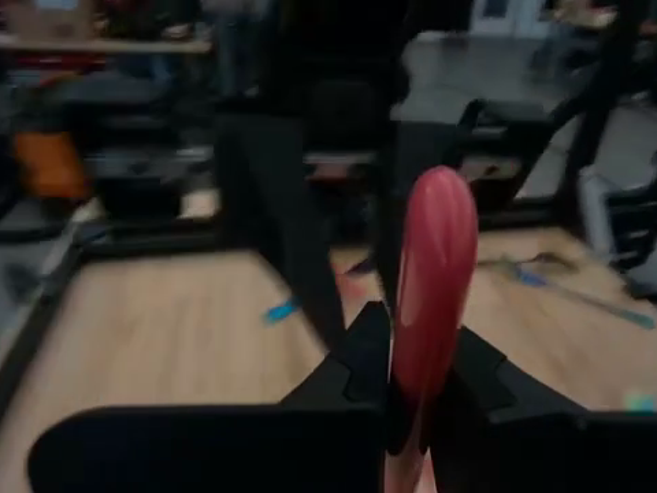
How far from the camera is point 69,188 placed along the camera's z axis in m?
2.316

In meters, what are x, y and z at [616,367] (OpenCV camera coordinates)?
(0.316, 0.133, 0.454)

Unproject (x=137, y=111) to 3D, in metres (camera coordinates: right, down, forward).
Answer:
(-0.068, -0.048, 0.165)

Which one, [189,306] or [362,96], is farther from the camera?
[189,306]

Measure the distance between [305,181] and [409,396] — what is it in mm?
96

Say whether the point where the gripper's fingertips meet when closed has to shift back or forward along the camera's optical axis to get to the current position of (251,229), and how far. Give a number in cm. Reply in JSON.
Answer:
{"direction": "forward", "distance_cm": 6.5}

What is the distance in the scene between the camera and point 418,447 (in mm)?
77

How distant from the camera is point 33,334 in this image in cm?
48.6

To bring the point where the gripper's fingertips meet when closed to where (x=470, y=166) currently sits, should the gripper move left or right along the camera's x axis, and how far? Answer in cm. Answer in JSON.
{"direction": "right", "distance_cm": 4.3}

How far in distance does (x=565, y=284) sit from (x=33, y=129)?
2413 mm

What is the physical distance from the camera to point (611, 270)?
1.988ft

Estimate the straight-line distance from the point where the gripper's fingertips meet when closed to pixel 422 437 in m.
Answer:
0.035

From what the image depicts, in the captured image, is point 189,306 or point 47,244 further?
point 47,244

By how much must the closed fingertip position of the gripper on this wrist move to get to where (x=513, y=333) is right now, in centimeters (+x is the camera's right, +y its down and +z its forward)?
(19.6, 8.2, 38.9)

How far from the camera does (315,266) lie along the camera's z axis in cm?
14.1

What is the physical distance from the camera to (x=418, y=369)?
68 millimetres

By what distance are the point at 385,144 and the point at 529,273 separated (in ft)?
1.615

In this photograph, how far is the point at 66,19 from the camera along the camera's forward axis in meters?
2.189

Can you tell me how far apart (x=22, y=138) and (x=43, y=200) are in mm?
335

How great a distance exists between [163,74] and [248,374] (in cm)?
256.7

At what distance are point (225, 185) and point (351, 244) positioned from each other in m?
0.485

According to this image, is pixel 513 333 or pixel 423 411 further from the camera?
pixel 513 333

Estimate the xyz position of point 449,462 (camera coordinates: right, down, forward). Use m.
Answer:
(0.021, 0.037, 0.073)

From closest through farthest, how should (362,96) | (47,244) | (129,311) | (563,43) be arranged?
(362,96) < (129,311) < (47,244) < (563,43)

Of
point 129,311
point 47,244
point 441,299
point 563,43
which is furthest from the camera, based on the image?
point 563,43

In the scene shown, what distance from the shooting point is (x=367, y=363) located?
0.072 m

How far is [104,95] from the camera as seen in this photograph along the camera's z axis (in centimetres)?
15.9
